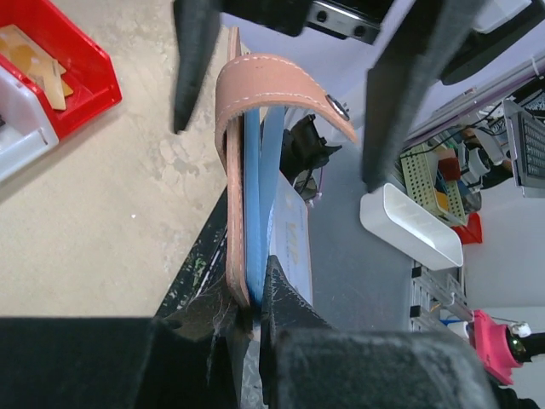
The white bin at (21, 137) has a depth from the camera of 41.3 centimeters.
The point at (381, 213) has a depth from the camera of 76.3 centimeters.
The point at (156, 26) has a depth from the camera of 63.5 centimeters.
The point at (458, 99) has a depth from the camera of 77.5 centimeters.
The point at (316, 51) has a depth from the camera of 80.6 centimeters.
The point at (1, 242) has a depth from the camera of 36.7 centimeters.
